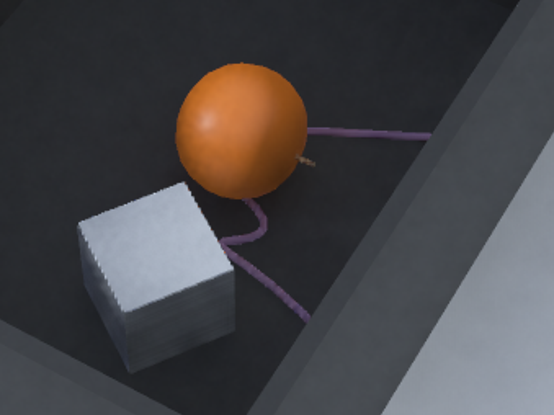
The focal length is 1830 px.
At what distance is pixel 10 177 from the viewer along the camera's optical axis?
0.94 metres

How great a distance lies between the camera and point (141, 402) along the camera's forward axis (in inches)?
26.68

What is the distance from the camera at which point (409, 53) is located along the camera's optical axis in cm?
99.3

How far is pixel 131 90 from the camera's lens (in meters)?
0.97

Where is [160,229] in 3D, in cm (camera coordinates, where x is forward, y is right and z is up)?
(85.7, -5.4, -1.0)

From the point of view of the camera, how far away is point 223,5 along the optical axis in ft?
3.32

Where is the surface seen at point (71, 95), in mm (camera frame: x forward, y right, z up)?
(973, -110, 60)

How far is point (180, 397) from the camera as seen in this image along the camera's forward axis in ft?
2.85

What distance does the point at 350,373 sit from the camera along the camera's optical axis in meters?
0.77

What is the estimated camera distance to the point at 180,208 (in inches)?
34.02

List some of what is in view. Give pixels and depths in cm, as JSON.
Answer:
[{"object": "cube", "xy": [157, 276], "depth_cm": 84.2}]
